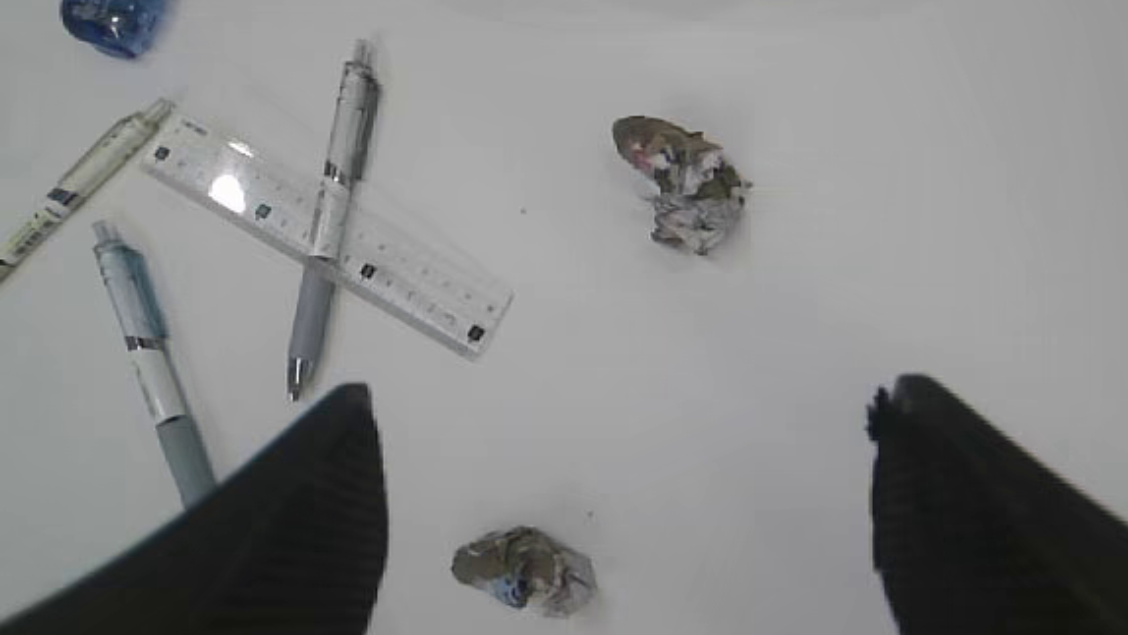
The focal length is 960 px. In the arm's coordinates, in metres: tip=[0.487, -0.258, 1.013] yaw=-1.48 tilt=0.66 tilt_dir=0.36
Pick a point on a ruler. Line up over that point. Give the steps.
Ruler: at (429, 289)
Spot straight below the gripper: (743, 402)
Error right in the picture ≈ -0.121 m
Error up in the picture ≈ 0.044 m
Picture right, in the arm's axes = (cos(yaw), sin(yaw)) = (cos(-1.48), sin(-1.48)) = (0.091, -0.996)
Picture up, in the arm's axes = (-sin(yaw), cos(yaw)) = (0.996, 0.091)
Move = error right × picture right + error up × picture up = -0.121 × (0.091, -0.996) + 0.044 × (0.996, 0.091) = (0.033, 0.125) m
Target = tip + move = (0.487, -0.258) + (0.033, 0.125) = (0.520, -0.133) m
Length of the move = √(0.033² + 0.125²) = 0.129 m
Lined up to begin with (within 0.02 m)? 0.129 ≥ 0.02, so no
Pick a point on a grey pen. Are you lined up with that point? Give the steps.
Grey pen: at (360, 89)
Spot straight below the gripper: (743, 402)
Error right in the picture ≈ -0.155 m
Error up in the picture ≈ 0.129 m
Picture right, in the arm's axes = (cos(yaw), sin(yaw)) = (cos(-1.48), sin(-1.48)) = (0.091, -0.996)
Picture up, in the arm's axes = (-sin(yaw), cos(yaw)) = (0.996, 0.091)
Move = error right × picture right + error up × picture up = -0.155 × (0.091, -0.996) + 0.129 × (0.996, 0.091) = (0.114, 0.166) m
Target = tip + move = (0.487, -0.258) + (0.114, 0.166) = (0.601, -0.092) m
Length of the move = √(0.114² + 0.166²) = 0.201 m
Lined up (within 0.02 m)? 0.201 ≥ 0.02, so no
